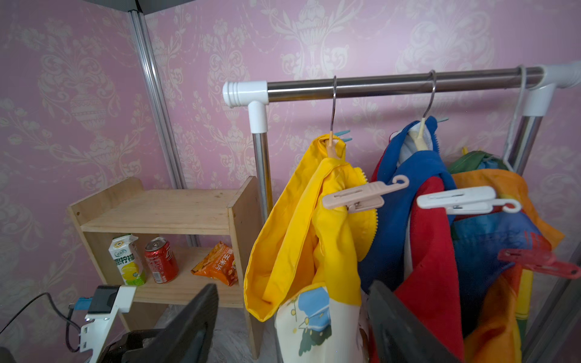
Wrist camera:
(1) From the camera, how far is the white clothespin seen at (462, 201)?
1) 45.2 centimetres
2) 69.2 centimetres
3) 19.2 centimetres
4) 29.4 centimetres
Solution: 3) 19.2 centimetres
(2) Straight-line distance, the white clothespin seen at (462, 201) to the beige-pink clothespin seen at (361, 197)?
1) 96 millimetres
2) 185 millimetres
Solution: 1) 96 millimetres
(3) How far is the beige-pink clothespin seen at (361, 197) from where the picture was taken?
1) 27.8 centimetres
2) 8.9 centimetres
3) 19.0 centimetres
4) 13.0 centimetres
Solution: 3) 19.0 centimetres
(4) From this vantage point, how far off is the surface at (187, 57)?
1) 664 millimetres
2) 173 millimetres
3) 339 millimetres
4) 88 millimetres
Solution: 1) 664 millimetres
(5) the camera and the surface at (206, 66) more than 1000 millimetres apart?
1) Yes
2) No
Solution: 2) No
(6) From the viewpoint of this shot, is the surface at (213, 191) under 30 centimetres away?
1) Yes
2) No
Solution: 2) No
